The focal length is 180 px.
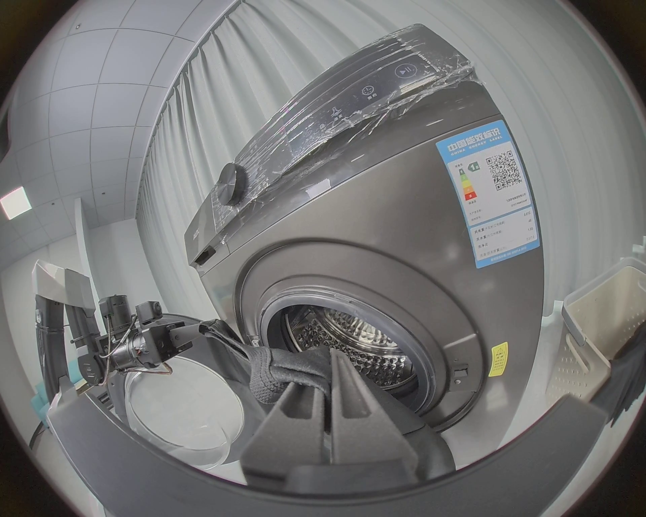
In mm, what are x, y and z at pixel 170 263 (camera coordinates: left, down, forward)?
(1972, 69, 1804)

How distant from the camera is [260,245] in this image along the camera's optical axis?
0.238 m

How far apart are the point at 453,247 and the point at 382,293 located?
87 millimetres

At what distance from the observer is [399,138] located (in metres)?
0.123

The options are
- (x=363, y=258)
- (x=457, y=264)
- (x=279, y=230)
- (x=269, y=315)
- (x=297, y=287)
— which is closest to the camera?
(x=457, y=264)

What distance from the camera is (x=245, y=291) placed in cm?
31.8

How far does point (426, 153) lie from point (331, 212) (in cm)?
10.2

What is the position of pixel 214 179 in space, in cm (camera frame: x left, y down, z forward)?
(75.4, -53.6, 101.9)

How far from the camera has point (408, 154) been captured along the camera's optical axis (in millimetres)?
124

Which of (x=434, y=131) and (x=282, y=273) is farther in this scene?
(x=282, y=273)

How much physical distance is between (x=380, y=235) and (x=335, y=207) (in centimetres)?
5.2

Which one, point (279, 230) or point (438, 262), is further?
point (279, 230)

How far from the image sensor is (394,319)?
0.189m

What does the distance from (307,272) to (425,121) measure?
0.678 feet

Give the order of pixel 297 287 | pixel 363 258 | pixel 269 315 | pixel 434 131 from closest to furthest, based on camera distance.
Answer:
pixel 434 131 → pixel 363 258 → pixel 297 287 → pixel 269 315

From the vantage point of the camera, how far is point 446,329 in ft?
0.528

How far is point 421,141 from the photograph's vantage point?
0.380 ft

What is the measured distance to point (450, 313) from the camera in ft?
0.500

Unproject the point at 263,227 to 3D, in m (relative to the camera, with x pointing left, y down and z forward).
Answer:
(0.080, -0.041, 0.223)

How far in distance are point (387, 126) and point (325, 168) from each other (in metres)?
0.069

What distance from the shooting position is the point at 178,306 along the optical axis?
1.997 m

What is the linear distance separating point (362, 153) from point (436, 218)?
87 millimetres
